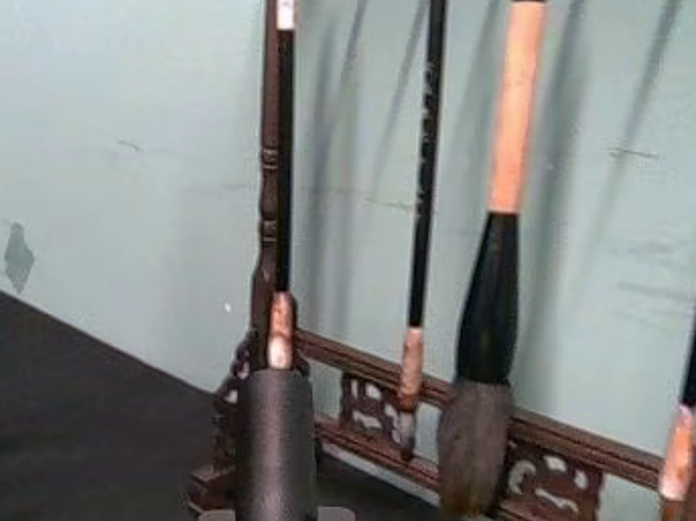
Which is further off, the point at column 682, row 272 or the marker at column 279, row 475? Answer in a sentence.
That's the point at column 682, row 272.
Would the point at column 274, row 114 be farther from the viewpoint than the point at column 112, row 402? Answer yes or no.
No.
what is distance of the point at column 27, row 161 to the camera
(in centimeters) No need to be exact. Answer in a sentence.
That's 76 cm.
What depth does the camera see the point at column 128, row 144 at, in centimeters? No need to be exact. Tell me briefly.
Roughly 64 cm.
Find the depth of the point at column 173, row 491. (in centimeters) No need to be exact. Tell me briefly.
Depth: 47 cm.
distance the point at column 506, row 110 and the marker at column 279, row 475
(in centimeters) No need to be exact. Answer in a sentence.
They're about 21 cm apart.
